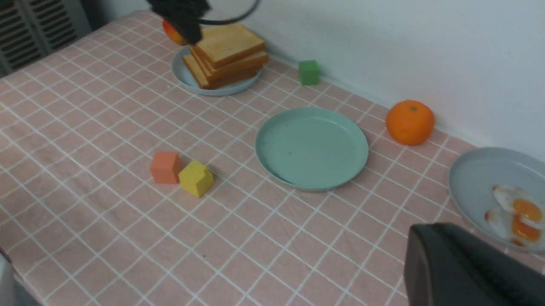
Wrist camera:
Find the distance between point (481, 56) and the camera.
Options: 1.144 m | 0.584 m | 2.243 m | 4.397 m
0.584 m
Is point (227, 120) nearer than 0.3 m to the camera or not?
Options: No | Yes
No
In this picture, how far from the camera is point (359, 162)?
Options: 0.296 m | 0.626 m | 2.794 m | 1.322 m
0.626 m
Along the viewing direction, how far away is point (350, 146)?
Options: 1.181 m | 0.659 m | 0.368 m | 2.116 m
0.659 m
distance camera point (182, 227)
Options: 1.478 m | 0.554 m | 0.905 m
0.554 m
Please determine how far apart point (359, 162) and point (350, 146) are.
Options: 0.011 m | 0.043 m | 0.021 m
0.043 m
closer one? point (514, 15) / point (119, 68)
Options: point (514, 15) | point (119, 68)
point (514, 15)
